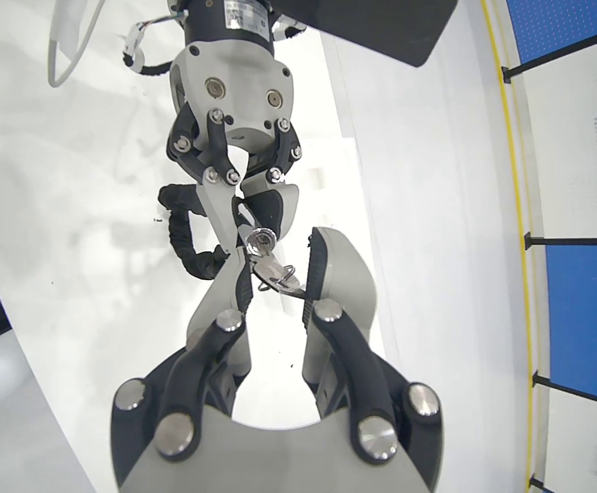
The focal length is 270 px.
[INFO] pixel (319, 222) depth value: 51.5 cm
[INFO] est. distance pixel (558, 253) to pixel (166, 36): 339.0 cm
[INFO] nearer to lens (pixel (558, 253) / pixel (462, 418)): pixel (462, 418)
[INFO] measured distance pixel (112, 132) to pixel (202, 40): 29.2 cm
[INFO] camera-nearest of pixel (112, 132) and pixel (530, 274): pixel (112, 132)
